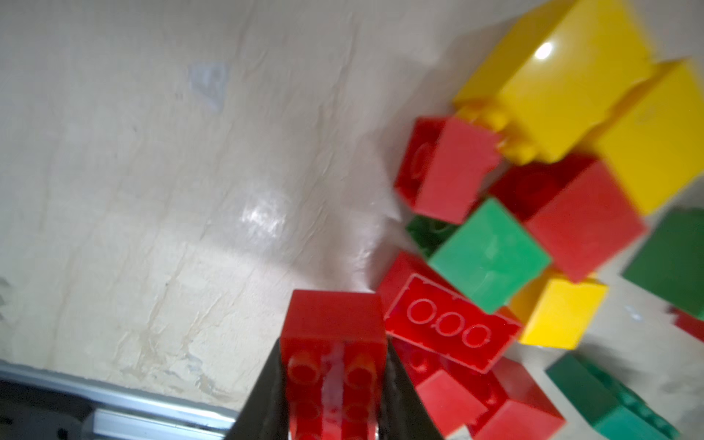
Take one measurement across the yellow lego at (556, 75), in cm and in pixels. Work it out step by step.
True size ≈ 4.4 cm
Opposite edges: (512, 29), (600, 122)
Apparent size = √((600 - 512)² + (122 - 29)²) = 128 px
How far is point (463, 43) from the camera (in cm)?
10.0
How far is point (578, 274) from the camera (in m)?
0.10
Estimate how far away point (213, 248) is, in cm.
12.5
